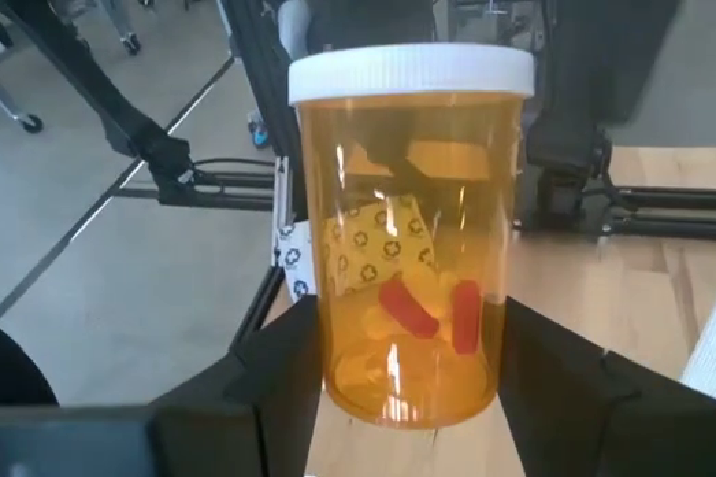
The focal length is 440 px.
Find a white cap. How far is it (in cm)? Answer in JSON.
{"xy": [431, 67], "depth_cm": 7.1}
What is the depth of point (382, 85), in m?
0.073
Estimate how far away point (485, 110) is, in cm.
7.6
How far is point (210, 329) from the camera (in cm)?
158.4
